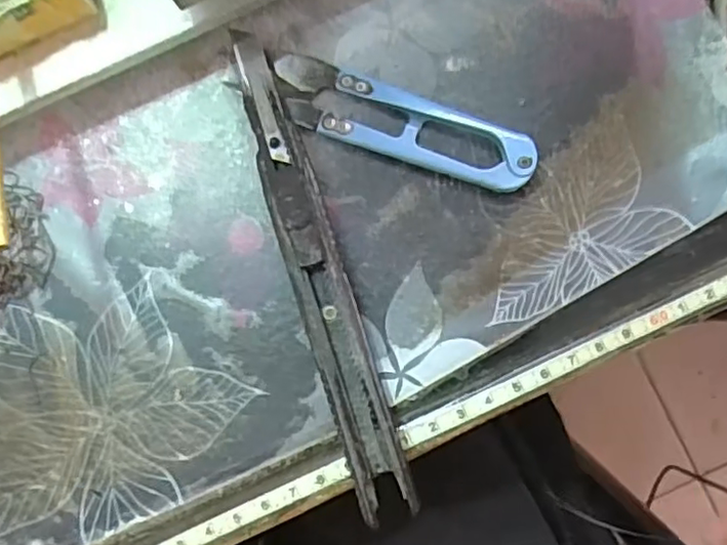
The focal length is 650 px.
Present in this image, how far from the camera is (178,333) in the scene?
8.52 inches

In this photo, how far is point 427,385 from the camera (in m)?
0.211

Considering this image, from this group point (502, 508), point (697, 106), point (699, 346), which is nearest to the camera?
point (697, 106)

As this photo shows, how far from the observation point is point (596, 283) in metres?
0.208

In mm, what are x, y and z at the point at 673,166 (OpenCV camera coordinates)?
(100, -34, 207)

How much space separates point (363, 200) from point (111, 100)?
0.090 metres

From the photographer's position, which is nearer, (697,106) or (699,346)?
(697,106)

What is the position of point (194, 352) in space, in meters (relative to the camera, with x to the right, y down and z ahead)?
(-0.055, 0.026, 0.215)

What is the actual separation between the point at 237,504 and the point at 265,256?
0.267 ft

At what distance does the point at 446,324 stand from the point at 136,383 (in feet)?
0.339

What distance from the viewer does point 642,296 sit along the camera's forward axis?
0.210 m

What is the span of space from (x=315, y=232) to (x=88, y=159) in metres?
0.083

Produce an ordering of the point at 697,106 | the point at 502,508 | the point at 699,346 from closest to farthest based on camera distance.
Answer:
the point at 697,106
the point at 502,508
the point at 699,346

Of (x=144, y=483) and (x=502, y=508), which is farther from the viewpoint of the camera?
(x=502, y=508)

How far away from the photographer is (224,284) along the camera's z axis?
217 millimetres

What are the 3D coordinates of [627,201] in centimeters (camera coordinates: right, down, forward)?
(8.6, -2.3, 20.9)

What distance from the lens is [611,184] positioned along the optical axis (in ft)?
0.686

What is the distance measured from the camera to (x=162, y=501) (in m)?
0.214

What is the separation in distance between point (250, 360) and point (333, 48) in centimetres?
10.7

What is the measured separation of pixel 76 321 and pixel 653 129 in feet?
0.656

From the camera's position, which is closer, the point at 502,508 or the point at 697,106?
the point at 697,106

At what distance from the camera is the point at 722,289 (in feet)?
0.684

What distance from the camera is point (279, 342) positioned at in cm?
21.5
